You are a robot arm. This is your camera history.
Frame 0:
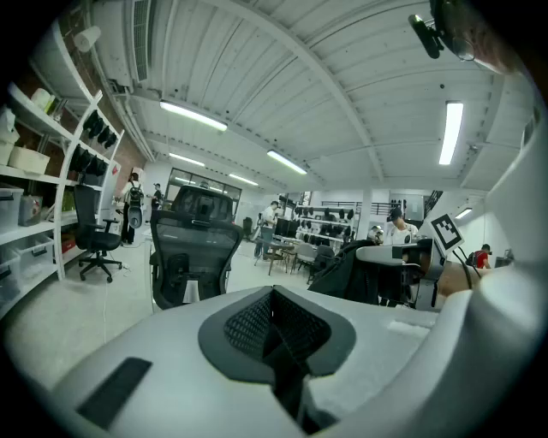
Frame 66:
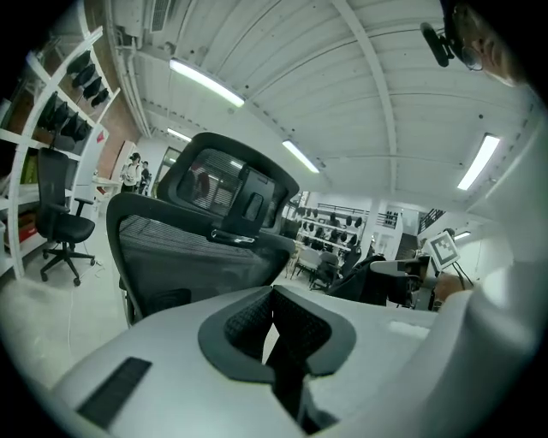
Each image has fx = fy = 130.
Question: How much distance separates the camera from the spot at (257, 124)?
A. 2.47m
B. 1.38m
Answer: A

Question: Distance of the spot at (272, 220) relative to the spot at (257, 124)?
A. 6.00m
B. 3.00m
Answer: B

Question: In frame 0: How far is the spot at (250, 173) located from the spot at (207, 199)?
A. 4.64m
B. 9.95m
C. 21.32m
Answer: A

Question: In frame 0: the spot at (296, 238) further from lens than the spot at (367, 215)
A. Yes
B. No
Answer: A

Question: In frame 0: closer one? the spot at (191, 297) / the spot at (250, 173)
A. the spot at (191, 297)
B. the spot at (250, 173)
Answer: A

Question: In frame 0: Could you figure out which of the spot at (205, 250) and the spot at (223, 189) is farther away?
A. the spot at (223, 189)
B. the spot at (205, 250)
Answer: A

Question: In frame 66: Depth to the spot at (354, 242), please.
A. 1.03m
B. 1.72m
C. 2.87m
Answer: C

